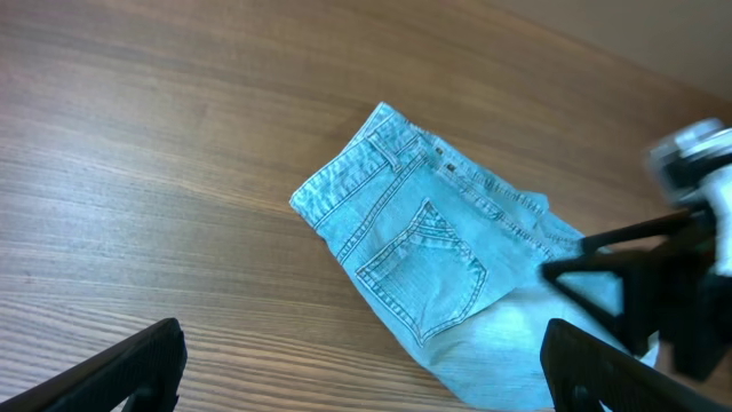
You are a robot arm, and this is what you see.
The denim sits 323 mm from the gripper's fingertips.
